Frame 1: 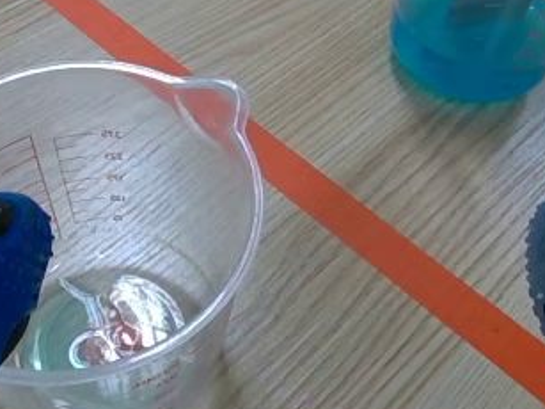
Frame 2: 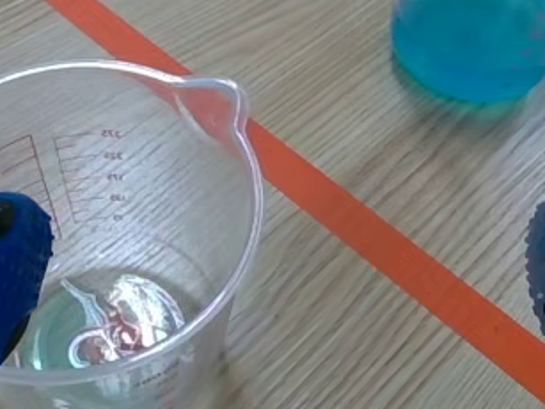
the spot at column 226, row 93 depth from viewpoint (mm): 183
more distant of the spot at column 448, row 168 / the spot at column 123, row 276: spot at column 448, row 168
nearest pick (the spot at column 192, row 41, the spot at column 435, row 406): spot at column 435, row 406
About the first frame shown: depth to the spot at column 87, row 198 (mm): 224
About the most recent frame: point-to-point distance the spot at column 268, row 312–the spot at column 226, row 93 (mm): 95
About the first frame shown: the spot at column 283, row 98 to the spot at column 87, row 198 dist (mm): 120
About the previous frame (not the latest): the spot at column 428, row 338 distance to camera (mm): 249
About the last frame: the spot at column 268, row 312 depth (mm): 249
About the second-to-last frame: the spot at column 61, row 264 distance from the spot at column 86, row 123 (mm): 63
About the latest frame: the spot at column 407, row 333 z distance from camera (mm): 249
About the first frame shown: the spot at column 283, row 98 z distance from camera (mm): 314
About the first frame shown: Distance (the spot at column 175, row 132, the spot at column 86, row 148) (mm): 30
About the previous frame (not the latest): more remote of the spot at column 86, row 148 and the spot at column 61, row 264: spot at column 61, row 264
